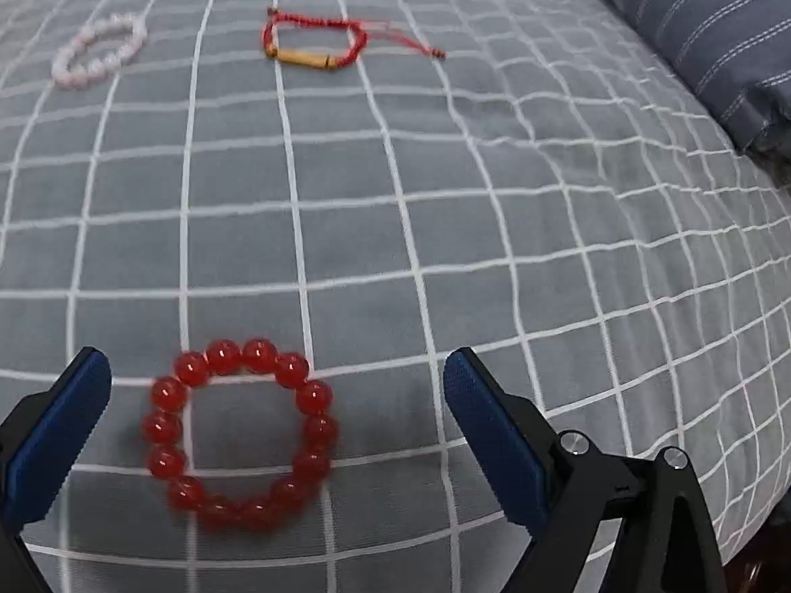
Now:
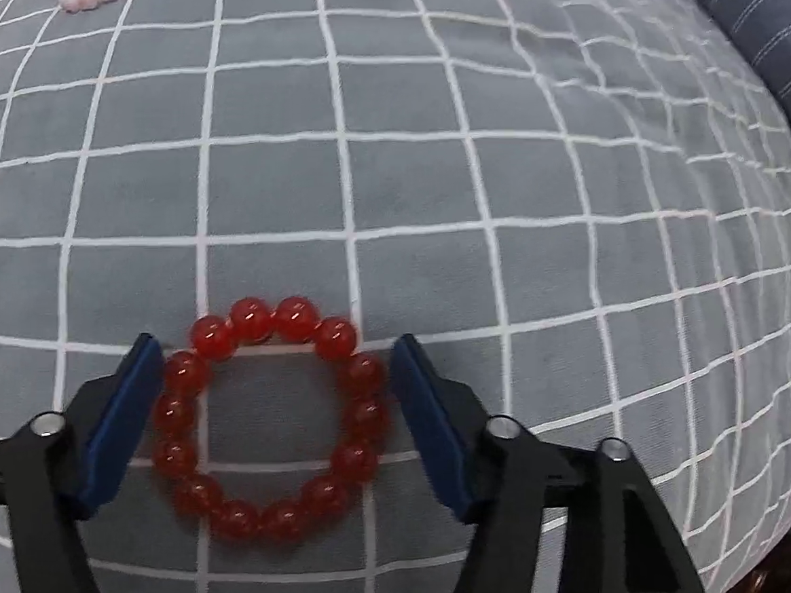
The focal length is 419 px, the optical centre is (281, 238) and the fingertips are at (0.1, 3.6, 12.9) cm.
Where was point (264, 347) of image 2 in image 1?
[234, 377]
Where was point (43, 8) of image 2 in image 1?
[37, 79]
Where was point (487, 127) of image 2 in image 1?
[419, 190]
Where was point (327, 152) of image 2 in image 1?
[284, 219]
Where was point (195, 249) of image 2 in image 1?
[178, 300]
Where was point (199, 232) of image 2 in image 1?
[181, 286]
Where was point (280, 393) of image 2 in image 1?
[249, 413]
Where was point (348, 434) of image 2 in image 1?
[306, 444]
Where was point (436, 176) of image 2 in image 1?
[374, 235]
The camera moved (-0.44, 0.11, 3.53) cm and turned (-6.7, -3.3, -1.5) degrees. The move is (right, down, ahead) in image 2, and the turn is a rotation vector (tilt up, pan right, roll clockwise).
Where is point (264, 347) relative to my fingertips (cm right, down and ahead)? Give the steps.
In image 1: (234, 377)
Lens distortion: too large to triangulate
Estimated depth ≈ 12.5 cm
Right of the camera = (x - centre x) × depth / focal length = (264 - 281) × 12.5 / 419 = -0.5 cm
Down from the camera = (y - centre y) × depth / focal length = (347 - 238) × 12.5 / 419 = 3.3 cm
Offset = (right, down, depth) - fingertips = (-0.5, 3.3, 12.5) - (0.1, 3.6, 12.9) = (-0.6, -0.3, -0.4) cm
Would the fingertips close on that exact spot? yes
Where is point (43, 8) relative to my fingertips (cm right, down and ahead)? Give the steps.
In image 1: (37, 79)
Lens distortion: too large to triangulate
Estimated depth ≈ 19.5 cm
Right of the camera ≈ -14.4 cm
Down from the camera ≈ -13.9 cm
Offset = (right, down, depth) - fingertips = (-14.4, -13.9, 19.5) - (0.1, 3.6, 12.9) = (-14.5, -17.5, 6.6) cm
Would the fingertips close on that exact spot? no
